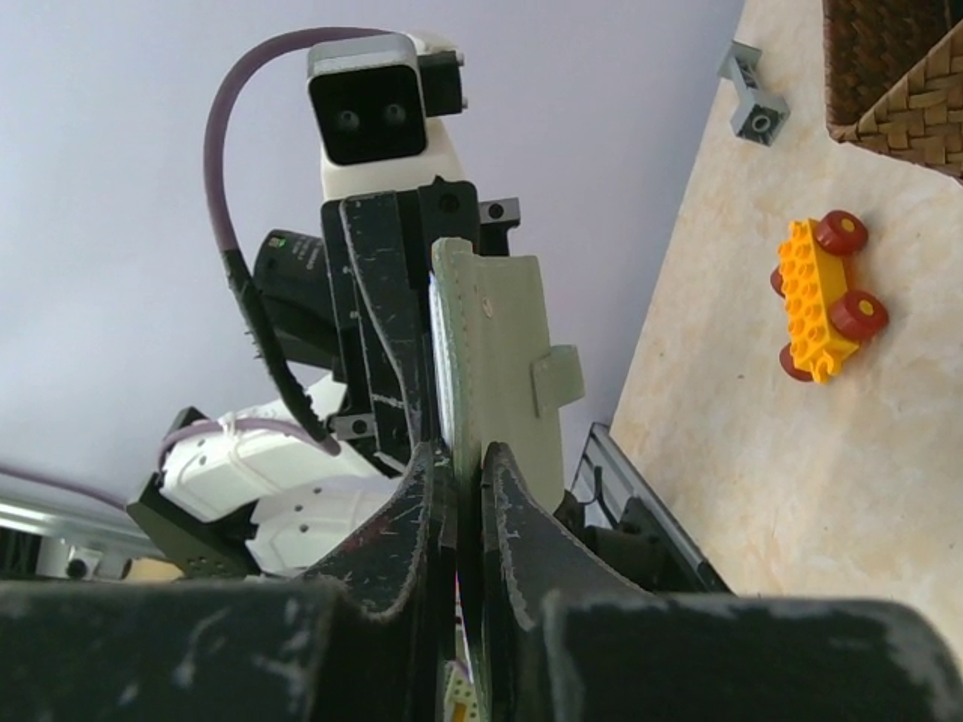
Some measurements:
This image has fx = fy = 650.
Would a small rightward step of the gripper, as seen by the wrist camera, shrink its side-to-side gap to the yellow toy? Yes
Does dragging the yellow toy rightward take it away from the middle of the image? Yes
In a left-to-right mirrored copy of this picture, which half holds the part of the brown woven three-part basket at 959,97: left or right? Left
